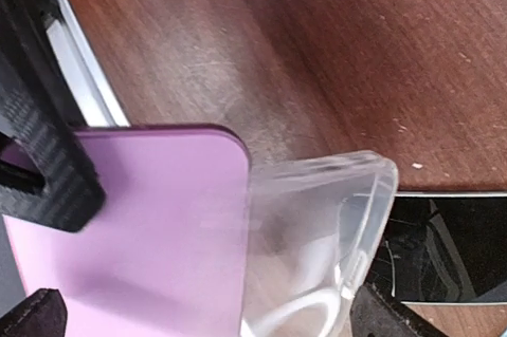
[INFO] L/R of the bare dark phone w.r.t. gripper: right
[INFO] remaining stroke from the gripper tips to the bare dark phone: 6.1 centimetres
